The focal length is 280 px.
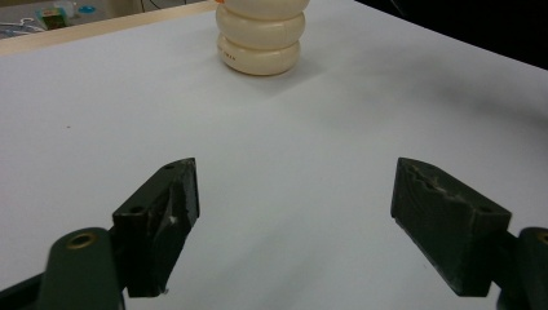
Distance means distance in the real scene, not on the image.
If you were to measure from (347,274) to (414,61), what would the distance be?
35.0cm

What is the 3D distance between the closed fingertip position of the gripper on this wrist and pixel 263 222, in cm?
9.8

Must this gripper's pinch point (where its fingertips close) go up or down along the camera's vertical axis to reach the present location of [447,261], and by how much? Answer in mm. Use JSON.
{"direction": "down", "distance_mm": 21}

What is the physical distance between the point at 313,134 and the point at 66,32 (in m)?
0.390

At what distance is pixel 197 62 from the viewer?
0.343 meters

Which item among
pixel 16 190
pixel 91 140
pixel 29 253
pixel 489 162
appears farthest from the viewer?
pixel 489 162

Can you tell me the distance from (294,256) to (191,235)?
2.73 inches

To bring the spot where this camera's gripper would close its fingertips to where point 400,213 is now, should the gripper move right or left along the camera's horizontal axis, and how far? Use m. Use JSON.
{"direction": "right", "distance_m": 0.033}

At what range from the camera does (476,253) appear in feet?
0.223

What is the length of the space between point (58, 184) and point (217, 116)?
13.9cm

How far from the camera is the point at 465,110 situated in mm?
335

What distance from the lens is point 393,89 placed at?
348 mm

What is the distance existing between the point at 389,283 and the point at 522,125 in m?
0.283

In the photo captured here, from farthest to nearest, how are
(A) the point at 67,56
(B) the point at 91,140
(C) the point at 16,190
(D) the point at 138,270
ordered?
(A) the point at 67,56 > (B) the point at 91,140 > (C) the point at 16,190 > (D) the point at 138,270

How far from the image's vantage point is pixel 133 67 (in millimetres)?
319

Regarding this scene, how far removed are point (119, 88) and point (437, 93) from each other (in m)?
0.374

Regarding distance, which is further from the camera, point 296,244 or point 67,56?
point 67,56

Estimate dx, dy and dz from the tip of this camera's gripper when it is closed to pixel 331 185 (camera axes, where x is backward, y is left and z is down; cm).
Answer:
(-11.9, -3.8, 1.7)

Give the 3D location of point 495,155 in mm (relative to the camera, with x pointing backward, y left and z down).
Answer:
(-283, -225, 0)

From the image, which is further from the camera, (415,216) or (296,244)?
(296,244)

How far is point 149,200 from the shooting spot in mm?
71

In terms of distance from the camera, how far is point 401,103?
0.329 meters

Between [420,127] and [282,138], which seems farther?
[420,127]

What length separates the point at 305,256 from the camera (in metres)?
0.186

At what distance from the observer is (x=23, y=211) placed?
185mm

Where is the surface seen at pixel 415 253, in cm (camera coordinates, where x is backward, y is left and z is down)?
(-19.7, -10.0, 7.0)

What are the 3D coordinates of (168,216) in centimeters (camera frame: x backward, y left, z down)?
(-7.7, 2.9, 1.7)
